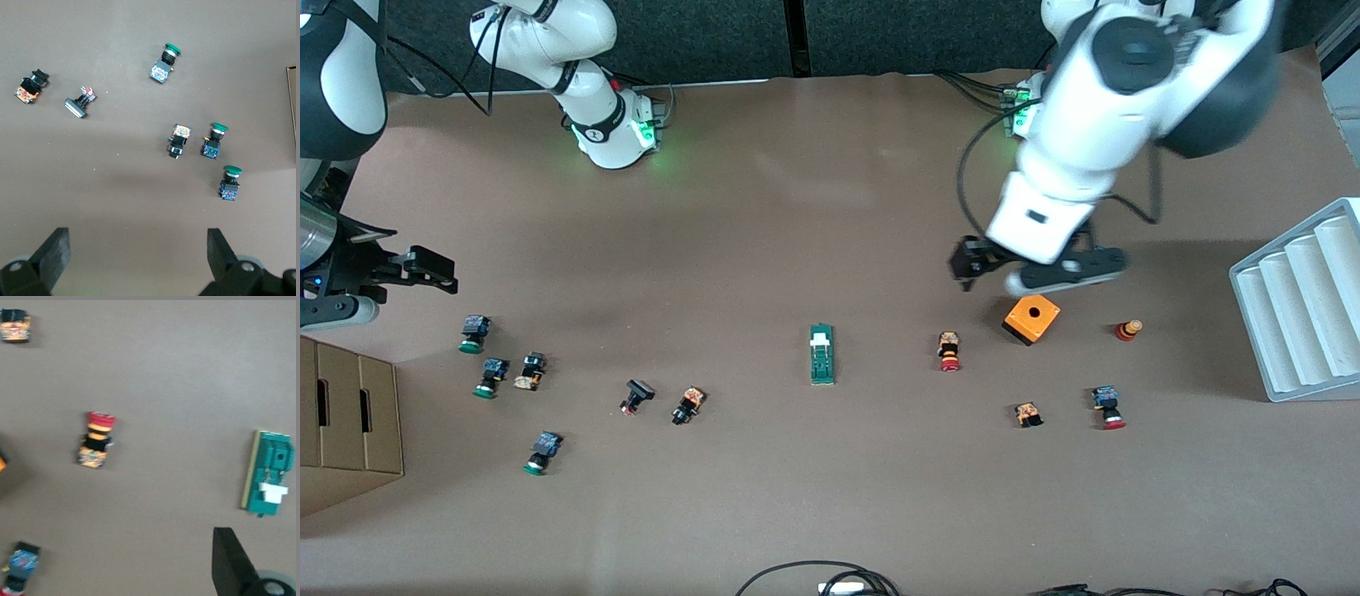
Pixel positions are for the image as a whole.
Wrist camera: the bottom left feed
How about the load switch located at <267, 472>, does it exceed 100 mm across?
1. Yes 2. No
2.
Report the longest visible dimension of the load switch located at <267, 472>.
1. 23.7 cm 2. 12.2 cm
2.
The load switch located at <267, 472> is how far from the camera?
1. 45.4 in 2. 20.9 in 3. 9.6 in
2.
